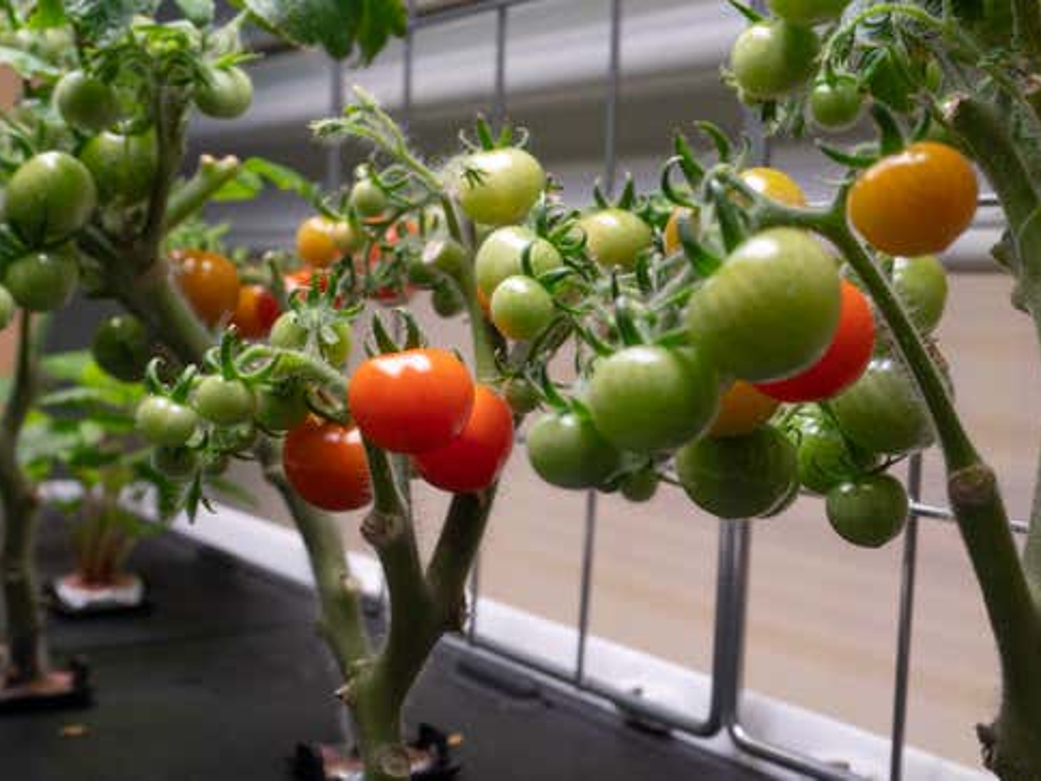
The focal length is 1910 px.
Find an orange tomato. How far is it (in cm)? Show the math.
Pixel: (915, 201)
Opposite edges: (852, 224), (975, 175)
Apparent size = √((975 − 852)² + (224 − 175)²) = 132 px
True size ≈ 2.2 cm
Distance = focal length × true size ÷ apparent size = 1910 × 2.2 ÷ 132 = 31.8 cm
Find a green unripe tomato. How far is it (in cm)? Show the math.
Pixel: (768, 306)
Opposite edges: (710, 362), (826, 250)
Apparent size = √((826 − 710)² + (362 − 250)²) = 161 px
True size ≈ 2.4 cm
Distance = focal length × true size ÷ apparent size = 1910 × 2.4 ÷ 161 = 28.5 cm
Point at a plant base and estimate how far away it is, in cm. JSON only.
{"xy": [20, 696], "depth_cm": 66.6}
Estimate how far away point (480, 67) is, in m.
0.765
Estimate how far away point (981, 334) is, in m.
0.597
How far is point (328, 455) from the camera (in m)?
0.404
